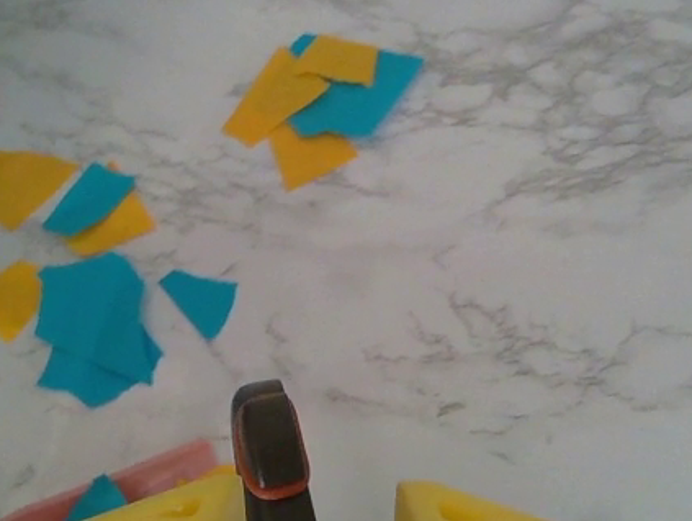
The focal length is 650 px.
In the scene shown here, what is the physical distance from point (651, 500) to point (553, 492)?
43 mm

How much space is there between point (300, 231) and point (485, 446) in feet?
0.522

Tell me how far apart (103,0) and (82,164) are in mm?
166

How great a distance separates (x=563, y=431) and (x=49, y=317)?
11.41 inches

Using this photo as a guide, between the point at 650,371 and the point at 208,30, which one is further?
the point at 208,30

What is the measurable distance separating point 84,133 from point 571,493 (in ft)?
1.231

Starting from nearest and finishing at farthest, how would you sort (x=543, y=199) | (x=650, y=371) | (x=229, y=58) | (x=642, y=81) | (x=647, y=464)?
(x=647, y=464)
(x=650, y=371)
(x=543, y=199)
(x=642, y=81)
(x=229, y=58)

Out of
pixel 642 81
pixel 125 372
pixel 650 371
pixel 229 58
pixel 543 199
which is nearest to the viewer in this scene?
pixel 650 371

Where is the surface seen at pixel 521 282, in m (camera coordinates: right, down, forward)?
(0.095, 0.012, 0.355)

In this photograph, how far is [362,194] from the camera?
0.393m

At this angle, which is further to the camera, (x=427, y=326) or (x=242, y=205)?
(x=242, y=205)

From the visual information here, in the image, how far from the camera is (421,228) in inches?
14.88

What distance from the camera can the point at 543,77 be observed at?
423mm

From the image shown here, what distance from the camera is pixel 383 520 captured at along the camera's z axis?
304 mm

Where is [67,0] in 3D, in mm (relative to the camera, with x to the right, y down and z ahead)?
(-227, -212, 513)

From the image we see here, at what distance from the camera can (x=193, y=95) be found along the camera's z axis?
0.447 m

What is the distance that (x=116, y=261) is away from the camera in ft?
1.262

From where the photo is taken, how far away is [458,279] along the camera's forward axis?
1.181ft

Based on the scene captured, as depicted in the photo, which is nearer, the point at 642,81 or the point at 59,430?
the point at 59,430

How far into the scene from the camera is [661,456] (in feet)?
1.004

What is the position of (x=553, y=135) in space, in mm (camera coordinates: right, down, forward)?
(127, -77, 400)

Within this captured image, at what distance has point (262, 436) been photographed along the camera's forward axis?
0.518 feet

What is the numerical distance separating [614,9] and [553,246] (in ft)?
0.639
